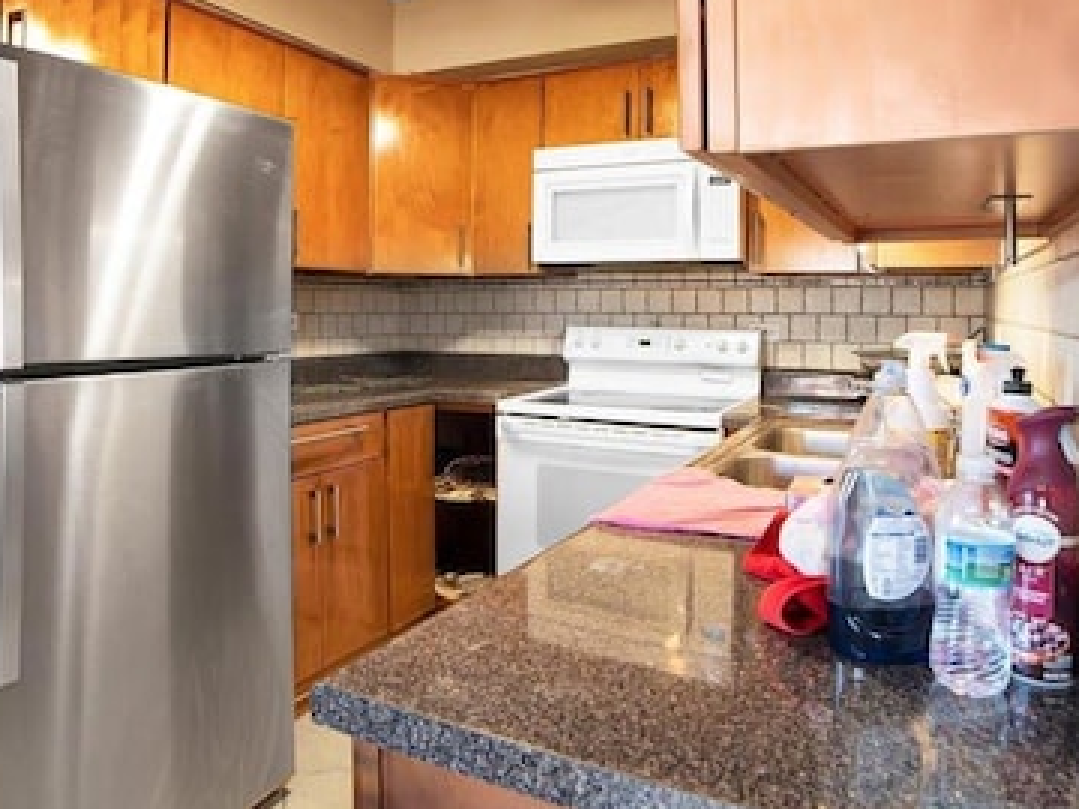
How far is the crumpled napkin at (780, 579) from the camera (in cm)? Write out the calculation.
Edges: (807, 498), (811, 636)
Actual size ≈ 15.5 cm
Size in the image = √((811 - 807)² + (636 - 498)²) = 138 px
Focal length ≈ 780 px
Distance = focal length × actual size / size in the image = 780 × 15.5 / 138 = 87.6 cm
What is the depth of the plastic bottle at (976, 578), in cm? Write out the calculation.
Edges: (976, 459), (969, 699)
Actual size ≈ 20.8 cm
Size in the image = √((976 - 969)² + (699 - 459)²) = 240 px
Distance = focal length × actual size / size in the image = 780 × 20.8 / 240 = 67.6 cm
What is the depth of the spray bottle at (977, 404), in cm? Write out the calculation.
Edges: (989, 343), (976, 458)
Actual size ≈ 12.7 cm
Size in the image = √((989 - 976)² + (458 - 343)²) = 116 px
Distance = focal length × actual size / size in the image = 780 × 12.7 / 116 = 85.4 cm
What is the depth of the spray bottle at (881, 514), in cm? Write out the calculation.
Edges: (888, 361), (888, 666)
Actual size ≈ 28.9 cm
Size in the image = 666 - 361 = 305 px
Distance = focal length × actual size / size in the image = 780 × 28.9 / 305 = 73.9 cm
